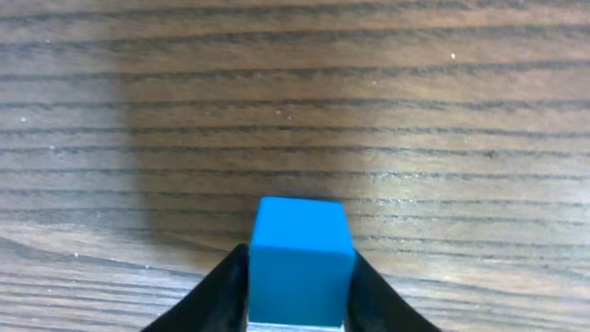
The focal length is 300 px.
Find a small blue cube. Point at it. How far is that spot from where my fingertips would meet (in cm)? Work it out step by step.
Where the fingertips would meet: at (294, 262), depth ≈ 9.9 cm
Small blue cube: at (301, 250), depth ≈ 7.5 cm
Forward = object depth − fingertip depth = 7.5 − 9.9 = -2.4 cm
Right of the fingertips ≈ 0.2 cm
Down from the fingertips ≈ -1.1 cm
Straight-line distance = √(forward² + right² + down²) = √((-2.4)² + 0.2² + (-1.1)²) = 2.6 cm
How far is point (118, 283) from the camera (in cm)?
11.0
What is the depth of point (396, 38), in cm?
8.1
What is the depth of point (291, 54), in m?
0.083
